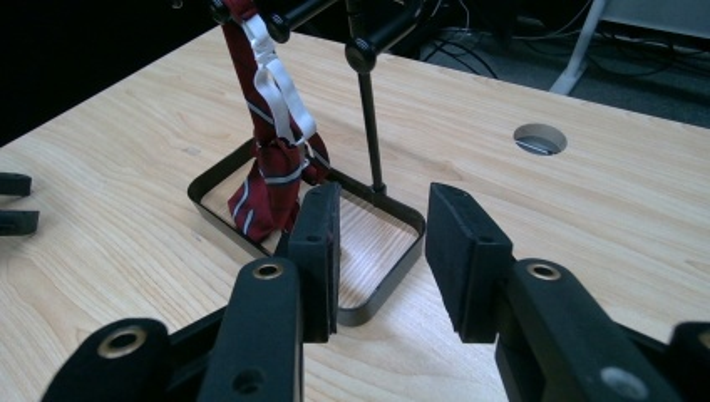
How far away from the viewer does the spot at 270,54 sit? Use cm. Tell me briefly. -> Measured from the camera, the spot at 270,54 is 19.3 centimeters away.
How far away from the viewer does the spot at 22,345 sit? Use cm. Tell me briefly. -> Measured from the camera, the spot at 22,345 is 27.3 centimeters away.
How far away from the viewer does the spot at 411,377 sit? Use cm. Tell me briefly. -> Measured from the camera, the spot at 411,377 is 23.1 centimeters away.
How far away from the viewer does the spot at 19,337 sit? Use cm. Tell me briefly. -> Measured from the camera, the spot at 19,337 is 27.8 centimeters away.
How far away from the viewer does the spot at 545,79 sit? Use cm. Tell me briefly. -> Measured from the camera, the spot at 545,79 is 149.5 centimeters away.
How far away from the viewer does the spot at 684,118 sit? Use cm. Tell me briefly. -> Measured from the camera, the spot at 684,118 is 129.1 centimeters away.
